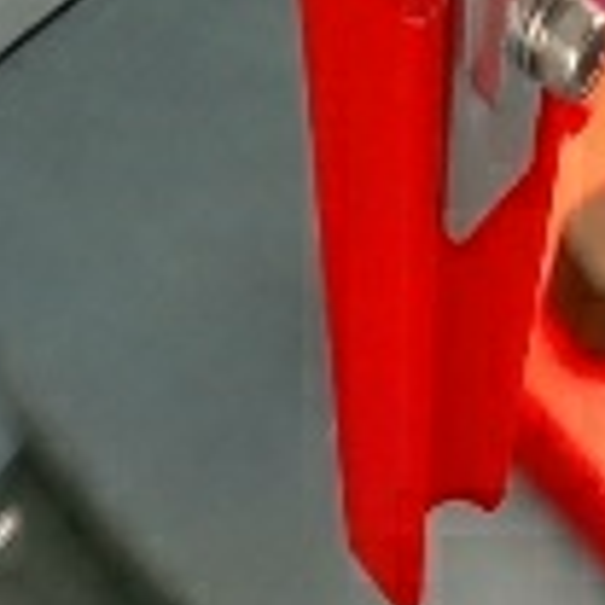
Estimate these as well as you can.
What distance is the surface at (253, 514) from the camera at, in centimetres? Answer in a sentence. The camera is separated from the surface at (253, 514) by 42.1 cm.
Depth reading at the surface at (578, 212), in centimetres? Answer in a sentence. The surface at (578, 212) appears at a camera distance of 36.1 cm.
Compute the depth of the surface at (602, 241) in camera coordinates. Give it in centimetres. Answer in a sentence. In camera coordinates, the surface at (602, 241) has a depth of 35.4 cm.
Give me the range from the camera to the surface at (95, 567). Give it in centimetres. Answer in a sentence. The surface at (95, 567) sits 40.6 cm from the camera.
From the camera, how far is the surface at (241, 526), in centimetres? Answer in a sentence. The estimated depth of the surface at (241, 526) from the camera is 41.9 cm.
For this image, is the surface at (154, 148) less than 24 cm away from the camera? no
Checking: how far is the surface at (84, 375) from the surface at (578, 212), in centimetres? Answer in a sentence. A string stretched from the surface at (84, 375) to the surface at (578, 212) would measure 24.3 cm.
